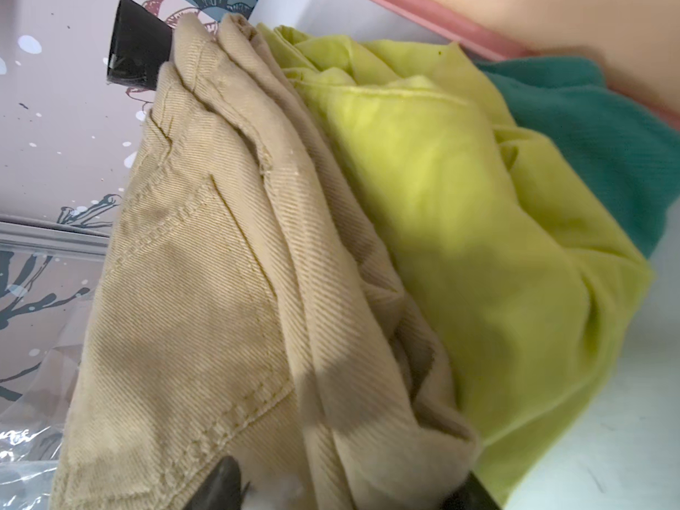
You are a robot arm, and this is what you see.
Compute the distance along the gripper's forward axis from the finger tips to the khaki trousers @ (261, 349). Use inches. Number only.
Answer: 1.8
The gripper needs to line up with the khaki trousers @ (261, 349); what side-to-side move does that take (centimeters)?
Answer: left: 2.8
